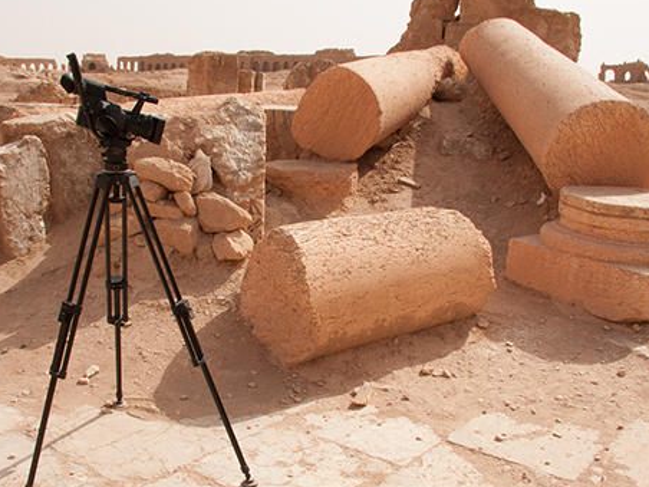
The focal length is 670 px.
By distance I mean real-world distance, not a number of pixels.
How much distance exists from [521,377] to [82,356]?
2702 mm

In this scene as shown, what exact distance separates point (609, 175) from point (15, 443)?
16.5 ft

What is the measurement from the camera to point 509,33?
25.9ft

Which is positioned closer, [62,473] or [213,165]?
[62,473]

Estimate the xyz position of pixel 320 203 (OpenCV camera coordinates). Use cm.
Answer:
(-4, -37, 624)

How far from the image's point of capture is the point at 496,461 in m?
3.22

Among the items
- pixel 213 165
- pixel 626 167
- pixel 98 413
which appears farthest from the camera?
pixel 626 167

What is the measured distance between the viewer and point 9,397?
3615mm

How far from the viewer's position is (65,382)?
12.4 feet

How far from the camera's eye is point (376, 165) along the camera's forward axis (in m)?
7.04

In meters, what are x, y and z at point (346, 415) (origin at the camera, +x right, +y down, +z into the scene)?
(0.12, 0.92, 3.61)

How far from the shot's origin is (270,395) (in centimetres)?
378

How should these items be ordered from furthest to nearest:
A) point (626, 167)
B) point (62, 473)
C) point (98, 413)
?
point (626, 167), point (98, 413), point (62, 473)

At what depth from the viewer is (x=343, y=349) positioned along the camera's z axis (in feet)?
13.6

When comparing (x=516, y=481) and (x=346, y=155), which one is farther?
(x=346, y=155)

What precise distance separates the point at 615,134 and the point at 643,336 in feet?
5.93

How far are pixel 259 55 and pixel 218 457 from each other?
27837mm

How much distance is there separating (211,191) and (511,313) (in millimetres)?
2366

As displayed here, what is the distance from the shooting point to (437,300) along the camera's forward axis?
4.44 metres

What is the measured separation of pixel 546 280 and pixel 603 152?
130 centimetres

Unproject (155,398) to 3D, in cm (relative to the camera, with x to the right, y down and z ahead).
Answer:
(-95, 87, 370)

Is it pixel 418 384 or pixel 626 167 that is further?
pixel 626 167

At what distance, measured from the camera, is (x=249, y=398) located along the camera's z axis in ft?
12.3
